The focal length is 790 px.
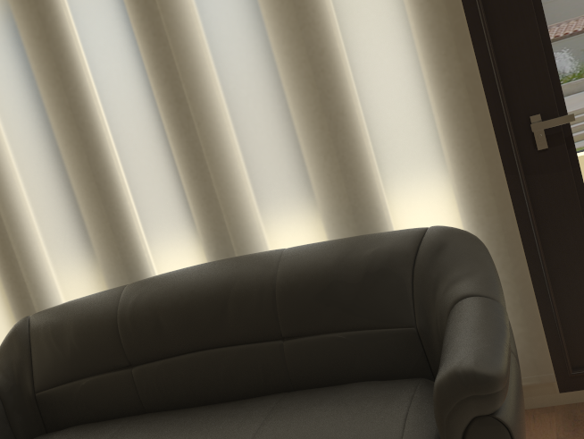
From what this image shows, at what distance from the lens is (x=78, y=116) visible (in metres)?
3.46

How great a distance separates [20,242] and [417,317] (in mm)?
1961

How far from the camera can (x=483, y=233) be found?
3.10 metres

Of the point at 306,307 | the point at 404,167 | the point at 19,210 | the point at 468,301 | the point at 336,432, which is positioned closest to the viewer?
the point at 336,432

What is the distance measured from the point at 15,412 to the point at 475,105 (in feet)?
7.46

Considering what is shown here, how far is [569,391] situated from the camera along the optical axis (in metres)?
3.18

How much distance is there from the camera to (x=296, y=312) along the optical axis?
293 cm

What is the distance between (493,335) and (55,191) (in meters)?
2.11

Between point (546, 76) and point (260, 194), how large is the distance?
1.19m

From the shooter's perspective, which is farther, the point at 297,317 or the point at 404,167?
the point at 404,167

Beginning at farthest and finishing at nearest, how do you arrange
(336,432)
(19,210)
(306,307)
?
(19,210) → (306,307) → (336,432)

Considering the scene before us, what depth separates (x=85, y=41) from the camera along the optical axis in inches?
132

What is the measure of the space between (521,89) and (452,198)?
0.47 meters

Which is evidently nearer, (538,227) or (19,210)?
(538,227)

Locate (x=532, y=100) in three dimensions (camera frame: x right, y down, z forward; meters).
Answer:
(0.88, -0.44, 2.98)

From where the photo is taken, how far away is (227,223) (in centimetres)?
338

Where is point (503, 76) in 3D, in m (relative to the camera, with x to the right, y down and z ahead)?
(0.78, -0.53, 2.98)

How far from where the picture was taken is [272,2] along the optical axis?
3107mm

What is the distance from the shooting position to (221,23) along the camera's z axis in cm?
318

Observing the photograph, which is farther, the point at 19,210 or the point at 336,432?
the point at 19,210

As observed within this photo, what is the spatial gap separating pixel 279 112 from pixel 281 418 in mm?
1238

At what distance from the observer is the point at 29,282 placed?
374cm

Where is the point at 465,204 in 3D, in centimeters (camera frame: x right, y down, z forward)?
(67, -6, 309)
